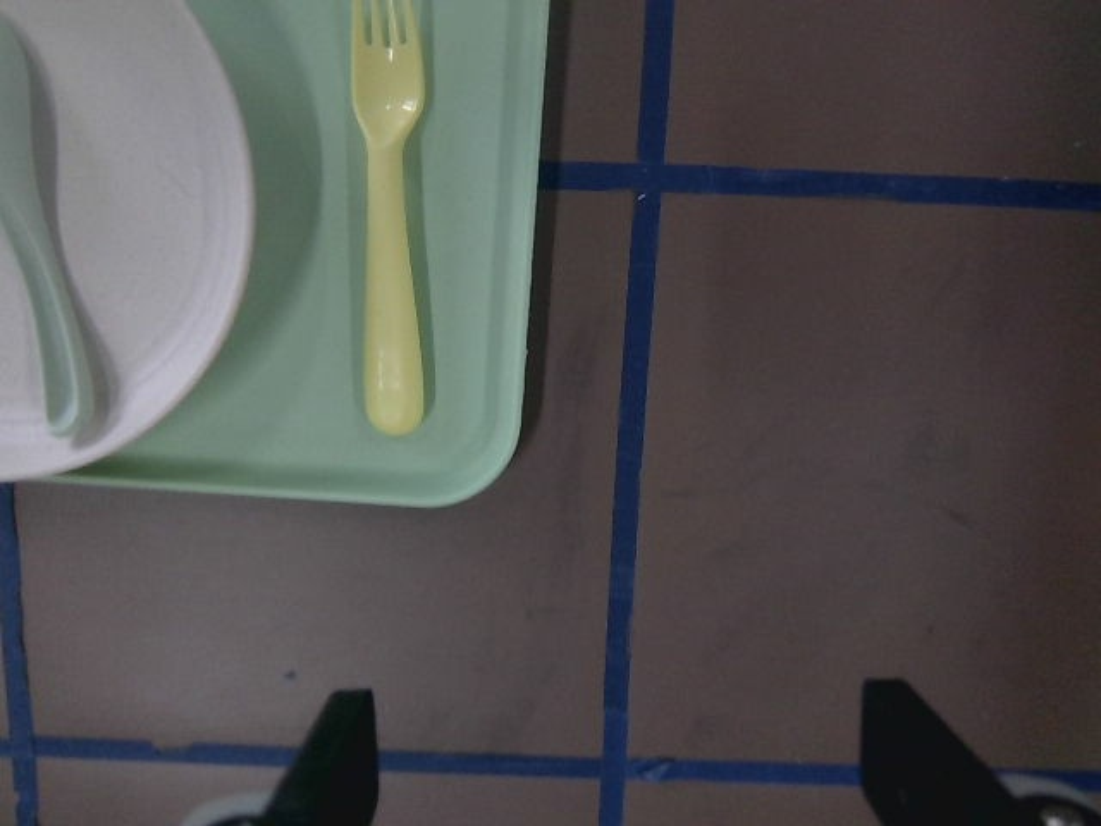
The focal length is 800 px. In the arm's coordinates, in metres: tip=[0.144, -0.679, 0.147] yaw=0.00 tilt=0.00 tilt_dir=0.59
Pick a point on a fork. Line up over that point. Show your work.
Fork: pixel (387, 61)
Spot straight below the gripper: (587, 526)
Error right in the picture ≈ -0.065 m
Error up in the picture ≈ 0.169 m
Picture right, in the arm's axes = (cos(yaw), sin(yaw)) = (cos(0.00), sin(0.00)) = (1.000, 0.000)
Picture up, in the arm's axes = (-sin(yaw), cos(yaw)) = (0.000, 1.000)
Move = error right × picture right + error up × picture up = -0.065 × (1.000, 0.000) + 0.169 × (0.000, 1.000) = (-0.065, 0.169) m
New position = tip + move = (0.144, -0.679) + (-0.065, 0.169) = (0.079, -0.510) m
Length of the move = √((-0.065)² + 0.169²) = 0.181 m
Lined up before moving (within 0.02 m)? 0.181 ≥ 0.02, so no
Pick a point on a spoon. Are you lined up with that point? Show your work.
Spoon: pixel (66, 379)
Spot straight below the gripper: (587, 526)
Error right in the picture ≈ -0.185 m
Error up in the picture ≈ 0.063 m
Picture right, in the arm's axes = (cos(yaw), sin(yaw)) = (cos(0.00), sin(0.00)) = (1.000, 0.000)
Picture up, in the arm's axes = (-sin(yaw), cos(yaw)) = (0.000, 1.000)
Move = error right × picture right + error up × picture up = -0.185 × (1.000, 0.000) + 0.063 × (0.000, 1.000) = (-0.185, 0.063) m
New position = tip + move = (0.144, -0.679) + (-0.185, 0.063) = (-0.041, -0.616) m
Length of the move = √((-0.185)² + 0.063²) = 0.195 m
Lined up (within 0.02 m)? 0.195 ≥ 0.02, so no
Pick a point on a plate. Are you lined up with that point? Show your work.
Plate: pixel (140, 129)
Spot straight below the gripper: (587, 526)
Error right in the picture ≈ -0.153 m
Error up in the picture ≈ 0.149 m
Picture right, in the arm's axes = (cos(yaw), sin(yaw)) = (cos(0.00), sin(0.00)) = (1.000, 0.000)
Picture up, in the arm's axes = (-sin(yaw), cos(yaw)) = (0.000, 1.000)
Move = error right × picture right + error up × picture up = -0.153 × (1.000, 0.000) + 0.149 × (0.000, 1.000) = (-0.153, 0.149) m
New position = tip + move = (0.144, -0.679) + (-0.153, 0.149) = (-0.009, -0.530) m
Length of the move = √((-0.153)² + 0.149²) = 0.214 m
Lined up (within 0.02 m)? 0.214 ≥ 0.02, so no
